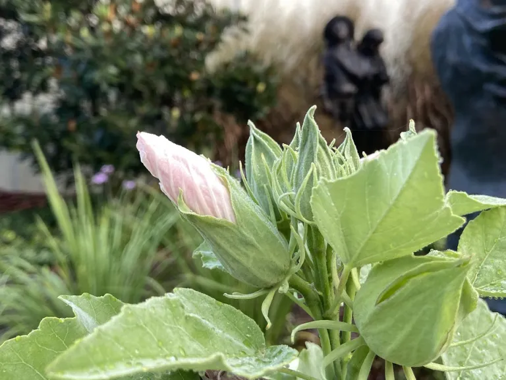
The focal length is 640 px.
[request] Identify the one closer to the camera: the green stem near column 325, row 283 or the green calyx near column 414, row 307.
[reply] the green calyx
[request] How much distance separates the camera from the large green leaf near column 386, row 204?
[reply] roughly 18.9 centimeters
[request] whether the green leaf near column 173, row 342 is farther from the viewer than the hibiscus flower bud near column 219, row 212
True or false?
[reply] false
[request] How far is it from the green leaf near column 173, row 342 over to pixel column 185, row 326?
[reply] roughly 0.9 centimeters
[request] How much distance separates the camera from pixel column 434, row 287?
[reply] roughly 19.3 centimeters
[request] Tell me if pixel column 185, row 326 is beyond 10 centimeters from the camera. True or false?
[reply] true
